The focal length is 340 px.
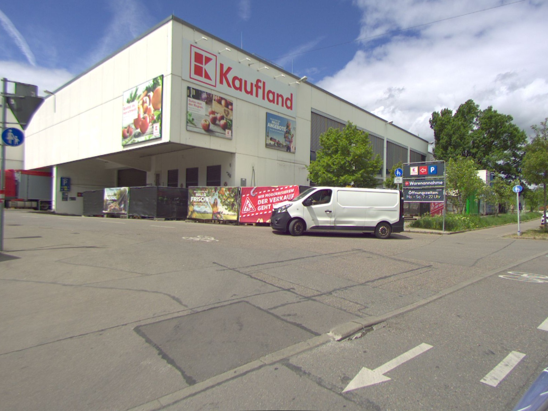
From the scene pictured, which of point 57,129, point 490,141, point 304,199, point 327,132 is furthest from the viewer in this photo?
point 490,141

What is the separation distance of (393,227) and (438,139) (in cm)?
5398

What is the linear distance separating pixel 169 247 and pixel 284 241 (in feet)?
12.1

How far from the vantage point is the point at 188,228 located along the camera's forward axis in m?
14.2

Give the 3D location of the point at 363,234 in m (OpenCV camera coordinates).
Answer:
(3.67, 1.16, 13.89)

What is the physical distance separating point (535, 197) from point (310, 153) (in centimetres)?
4014

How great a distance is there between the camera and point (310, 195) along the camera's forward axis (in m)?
12.9

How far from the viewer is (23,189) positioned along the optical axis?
3482cm

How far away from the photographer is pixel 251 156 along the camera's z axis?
2421 cm

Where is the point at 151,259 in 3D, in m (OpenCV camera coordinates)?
(-2.64, 1.12, 7.44)

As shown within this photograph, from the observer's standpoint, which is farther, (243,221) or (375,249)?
(243,221)

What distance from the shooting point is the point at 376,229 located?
13.4 meters

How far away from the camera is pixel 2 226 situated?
12.4 meters

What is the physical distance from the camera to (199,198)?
19298 millimetres

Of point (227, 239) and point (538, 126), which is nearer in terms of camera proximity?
point (227, 239)

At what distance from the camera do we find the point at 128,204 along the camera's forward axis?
22619mm

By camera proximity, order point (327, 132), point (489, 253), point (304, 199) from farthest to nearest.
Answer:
point (327, 132) → point (304, 199) → point (489, 253)

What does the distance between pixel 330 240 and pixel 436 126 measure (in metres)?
50.1

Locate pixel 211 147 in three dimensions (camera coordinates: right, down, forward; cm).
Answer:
(-396, -356, 2156)

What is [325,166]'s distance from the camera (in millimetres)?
23931

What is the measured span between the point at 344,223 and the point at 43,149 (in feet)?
115

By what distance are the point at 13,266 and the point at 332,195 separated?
970 centimetres

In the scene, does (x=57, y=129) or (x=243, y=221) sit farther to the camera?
(x=57, y=129)
